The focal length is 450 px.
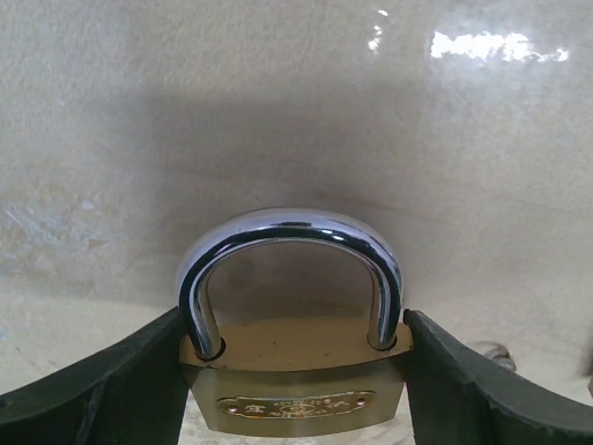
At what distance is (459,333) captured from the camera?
0.539 feet

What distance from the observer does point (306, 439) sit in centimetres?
22.0

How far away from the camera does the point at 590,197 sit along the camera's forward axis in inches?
4.87

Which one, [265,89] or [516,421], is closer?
[516,421]

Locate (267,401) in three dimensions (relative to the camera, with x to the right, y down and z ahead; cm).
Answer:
(-0.8, 5.0, 12.4)

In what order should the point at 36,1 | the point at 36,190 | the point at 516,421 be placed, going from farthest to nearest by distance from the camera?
the point at 36,190 > the point at 36,1 > the point at 516,421

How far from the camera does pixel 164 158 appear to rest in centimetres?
11.7

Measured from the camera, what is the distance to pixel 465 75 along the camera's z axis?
0.102m

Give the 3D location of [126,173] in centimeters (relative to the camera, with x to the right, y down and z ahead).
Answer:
(-4.4, -1.3, 12.1)

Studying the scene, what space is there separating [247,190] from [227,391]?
0.055 meters

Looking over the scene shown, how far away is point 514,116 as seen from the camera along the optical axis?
10.8 cm

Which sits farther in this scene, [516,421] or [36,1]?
[36,1]

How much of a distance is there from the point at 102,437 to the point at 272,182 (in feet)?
0.230

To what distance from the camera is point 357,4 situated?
0.307 feet

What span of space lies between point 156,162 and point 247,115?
0.028 metres

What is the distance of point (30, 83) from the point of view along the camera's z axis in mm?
105

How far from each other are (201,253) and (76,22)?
54 mm
